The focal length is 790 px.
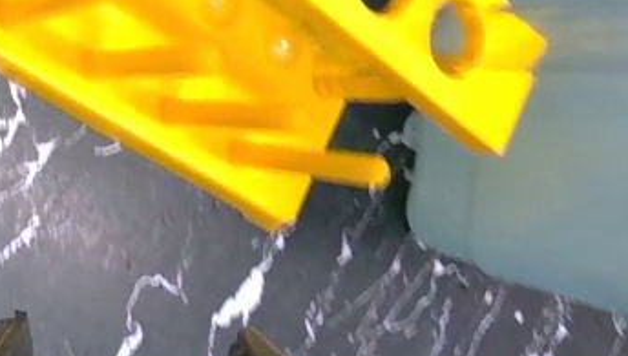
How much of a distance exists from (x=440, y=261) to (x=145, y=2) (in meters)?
0.191

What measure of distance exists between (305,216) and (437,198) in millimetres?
55

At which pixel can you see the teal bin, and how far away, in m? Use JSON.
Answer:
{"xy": [581, 139], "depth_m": 0.283}

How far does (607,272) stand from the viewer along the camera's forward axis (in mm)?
271

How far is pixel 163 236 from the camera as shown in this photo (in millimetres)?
284

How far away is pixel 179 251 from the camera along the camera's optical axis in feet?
0.950

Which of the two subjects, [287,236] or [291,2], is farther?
[287,236]

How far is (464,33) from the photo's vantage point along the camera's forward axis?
0.240 meters

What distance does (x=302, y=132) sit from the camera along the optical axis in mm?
302

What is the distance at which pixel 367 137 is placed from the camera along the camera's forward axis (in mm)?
344

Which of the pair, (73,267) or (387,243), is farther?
(387,243)

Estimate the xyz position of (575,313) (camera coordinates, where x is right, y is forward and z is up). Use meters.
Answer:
(0.134, 0.450, -0.072)

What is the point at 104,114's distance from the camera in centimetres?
25.2

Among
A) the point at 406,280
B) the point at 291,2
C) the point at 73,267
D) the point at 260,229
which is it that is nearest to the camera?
the point at 291,2

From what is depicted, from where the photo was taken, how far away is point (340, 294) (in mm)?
342

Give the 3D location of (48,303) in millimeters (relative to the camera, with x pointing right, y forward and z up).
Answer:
(-90, 257, -43)

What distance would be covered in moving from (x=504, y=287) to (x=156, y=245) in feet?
0.649

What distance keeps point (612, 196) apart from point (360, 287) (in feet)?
0.373
